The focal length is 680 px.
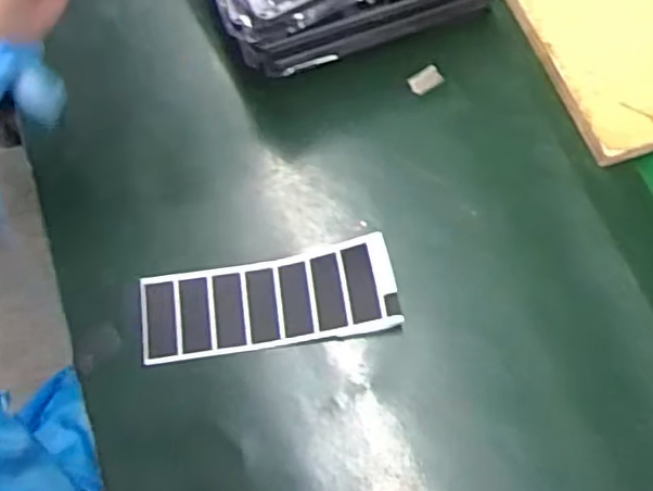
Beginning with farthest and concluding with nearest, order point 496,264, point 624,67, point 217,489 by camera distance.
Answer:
point 624,67, point 496,264, point 217,489

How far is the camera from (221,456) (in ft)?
1.312

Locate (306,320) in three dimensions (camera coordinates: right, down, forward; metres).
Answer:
(-0.013, 0.048, 0.429)

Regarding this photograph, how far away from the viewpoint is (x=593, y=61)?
18.81 inches

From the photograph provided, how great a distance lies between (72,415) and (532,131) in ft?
1.392

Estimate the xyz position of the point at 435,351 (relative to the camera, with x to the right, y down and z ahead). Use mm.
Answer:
(67, 65, 421)

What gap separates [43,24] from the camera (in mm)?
372

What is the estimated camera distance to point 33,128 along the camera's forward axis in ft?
1.598

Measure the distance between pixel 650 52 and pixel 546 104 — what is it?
0.082 metres

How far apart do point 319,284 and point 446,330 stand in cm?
8.5

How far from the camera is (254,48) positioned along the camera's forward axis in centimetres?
44.6

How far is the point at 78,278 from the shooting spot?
0.446m

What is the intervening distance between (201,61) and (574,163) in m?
0.280

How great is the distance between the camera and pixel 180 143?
1.599 feet

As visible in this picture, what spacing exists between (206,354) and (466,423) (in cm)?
16.5

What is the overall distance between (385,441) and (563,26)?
31.7 cm

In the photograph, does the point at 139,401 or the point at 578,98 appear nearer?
the point at 139,401

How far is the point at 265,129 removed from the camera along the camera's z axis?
489 mm

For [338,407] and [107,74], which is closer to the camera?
[338,407]

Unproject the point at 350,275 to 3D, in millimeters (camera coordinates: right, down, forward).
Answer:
(15, 19, 427)

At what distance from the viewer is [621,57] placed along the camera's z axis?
0.478 meters

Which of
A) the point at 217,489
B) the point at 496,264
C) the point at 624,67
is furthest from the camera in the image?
the point at 624,67

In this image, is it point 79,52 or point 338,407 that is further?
point 79,52
